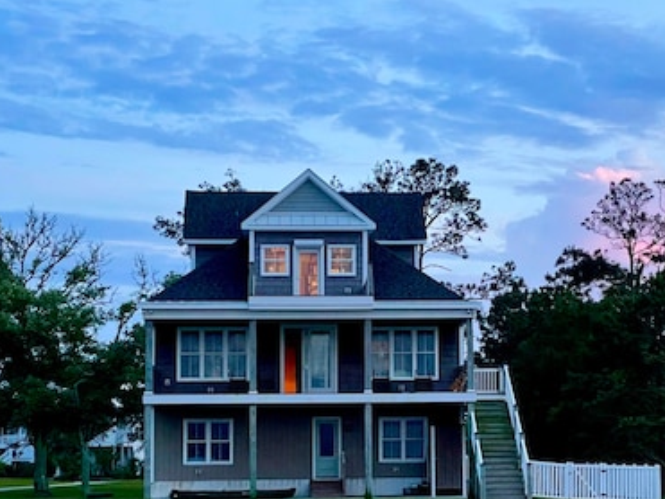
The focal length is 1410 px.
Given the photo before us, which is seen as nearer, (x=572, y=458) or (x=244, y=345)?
(x=244, y=345)

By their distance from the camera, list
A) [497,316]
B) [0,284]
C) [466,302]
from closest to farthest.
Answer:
1. [466,302]
2. [0,284]
3. [497,316]

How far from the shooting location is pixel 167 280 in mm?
62466

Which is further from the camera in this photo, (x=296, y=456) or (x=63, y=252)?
(x=63, y=252)

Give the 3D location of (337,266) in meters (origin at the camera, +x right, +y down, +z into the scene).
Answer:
(0.16, 0.50, 41.74)

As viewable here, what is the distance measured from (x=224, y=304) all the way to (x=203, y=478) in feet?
18.8

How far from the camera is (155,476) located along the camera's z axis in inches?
1671

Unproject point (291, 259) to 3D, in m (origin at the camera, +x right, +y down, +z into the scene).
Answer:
(-1.21, 0.29, 41.71)

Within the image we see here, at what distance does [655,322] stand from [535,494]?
46.7 feet

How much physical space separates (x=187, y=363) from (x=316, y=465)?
4997mm

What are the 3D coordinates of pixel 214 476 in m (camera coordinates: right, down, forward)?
(-3.58, 6.87, 42.96)

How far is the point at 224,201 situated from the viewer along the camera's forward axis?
1865 inches

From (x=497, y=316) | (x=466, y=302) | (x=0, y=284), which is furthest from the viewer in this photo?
(x=497, y=316)

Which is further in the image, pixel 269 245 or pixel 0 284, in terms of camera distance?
pixel 0 284

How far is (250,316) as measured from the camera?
135 feet

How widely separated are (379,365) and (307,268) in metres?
3.75

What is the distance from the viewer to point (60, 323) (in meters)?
49.2

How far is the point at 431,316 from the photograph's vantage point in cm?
4142

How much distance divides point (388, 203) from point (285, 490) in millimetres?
10850

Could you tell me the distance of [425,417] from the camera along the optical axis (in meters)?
43.1

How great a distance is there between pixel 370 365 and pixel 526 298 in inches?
909

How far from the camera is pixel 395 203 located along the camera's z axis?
47.6 metres

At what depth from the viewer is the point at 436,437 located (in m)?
43.0
